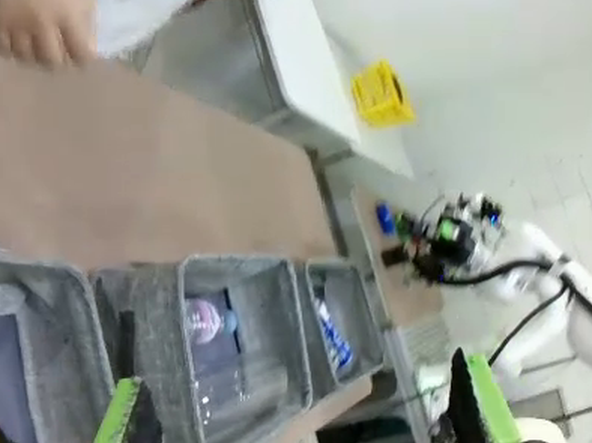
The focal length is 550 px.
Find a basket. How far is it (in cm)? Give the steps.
Location: (383, 105)
Opposite edges: (365, 70), (393, 125)
Apparent size = sqrt((393 - 365)^2 + (125 - 70)^2) = 62 px
Physical size: about 27.8 cm
Distance = focal length * physical size / apparent size = 550 * 27.8 / 62 = 246.6 cm
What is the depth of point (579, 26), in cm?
273.7
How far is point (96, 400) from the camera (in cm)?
44.2
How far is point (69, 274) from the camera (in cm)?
44.8
